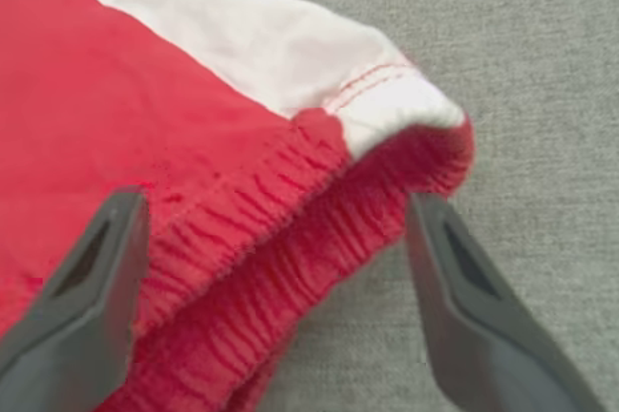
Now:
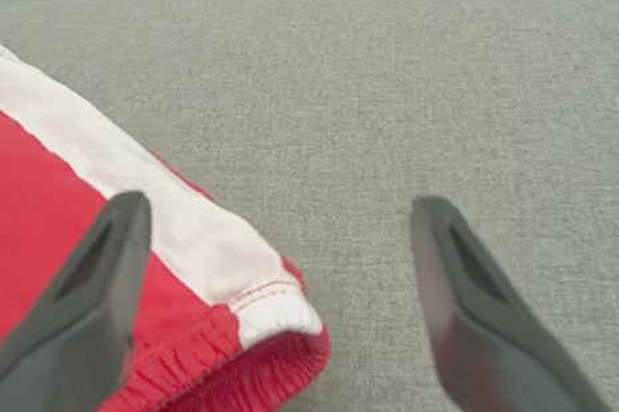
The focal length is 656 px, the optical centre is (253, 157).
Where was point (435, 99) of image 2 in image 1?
out of view
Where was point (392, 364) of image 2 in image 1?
[522, 181]
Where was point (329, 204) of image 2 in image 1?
[410, 10]
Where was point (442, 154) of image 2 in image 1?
out of view
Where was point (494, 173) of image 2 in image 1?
out of view
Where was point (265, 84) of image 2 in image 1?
out of view
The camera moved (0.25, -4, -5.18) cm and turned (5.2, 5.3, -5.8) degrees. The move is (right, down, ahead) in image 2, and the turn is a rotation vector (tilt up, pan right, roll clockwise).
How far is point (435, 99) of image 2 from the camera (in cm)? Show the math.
In image 1: out of view, so can't triangulate
Depth: about 29.2 cm
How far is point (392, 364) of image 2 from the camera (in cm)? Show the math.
In image 1: (522, 181)
Lens distortion: small
With the camera's turn undone = (522, 181) rotated by (-5.2, -5.3, 5.8) degrees = (449, 263)
Disparity in y = 263 - 364 = -101 px
Pixels from centre = 263 - 157 = 106 px
Depth = (focal length * move down - pixels from centre * move ahead) / disparity = (656 * (-4) - 106 * (-5.18)) / (-101) = (-2624 - (-549.08)) / (-101) = -2074.92 / (-101) = 20.5 cm
